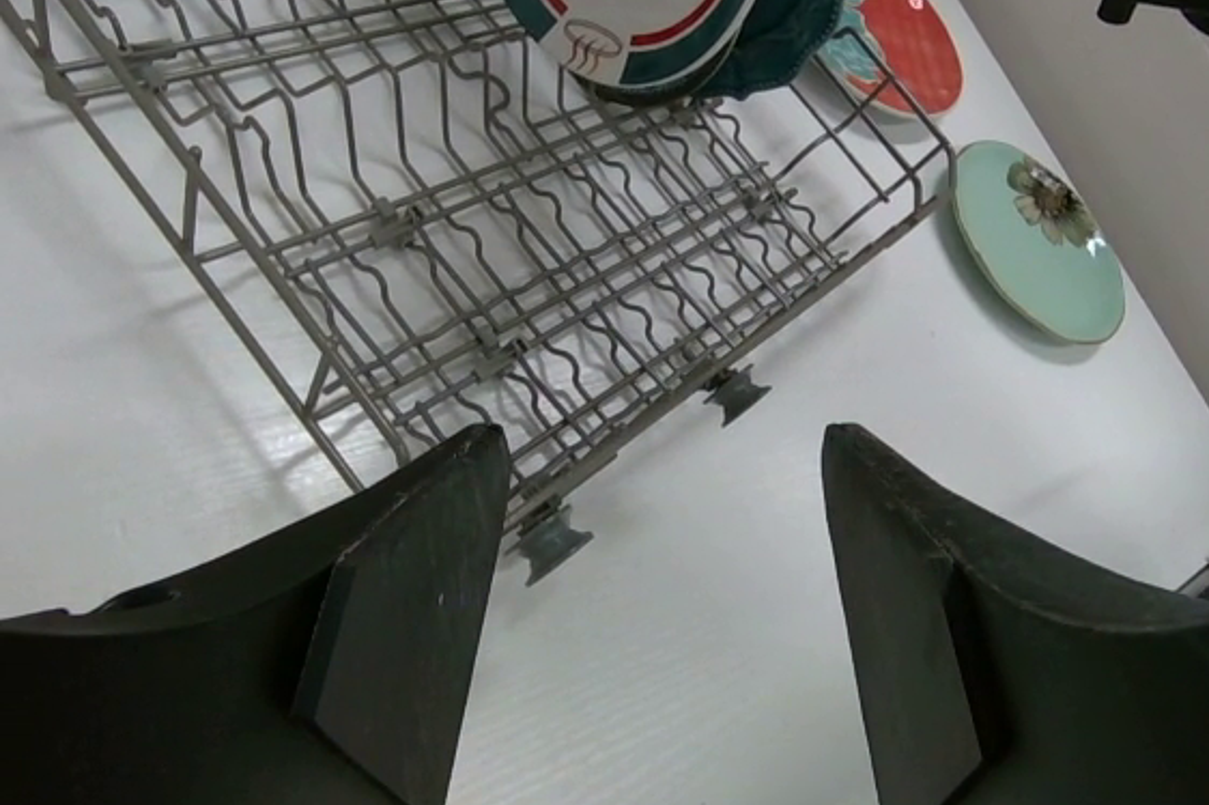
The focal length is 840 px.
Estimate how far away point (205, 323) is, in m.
0.357
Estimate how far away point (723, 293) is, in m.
0.518
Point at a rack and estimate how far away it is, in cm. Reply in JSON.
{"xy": [254, 1], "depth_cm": 43.9}
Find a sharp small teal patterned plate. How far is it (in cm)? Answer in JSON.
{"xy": [1029, 231], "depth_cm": 72.3}
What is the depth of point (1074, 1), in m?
0.843
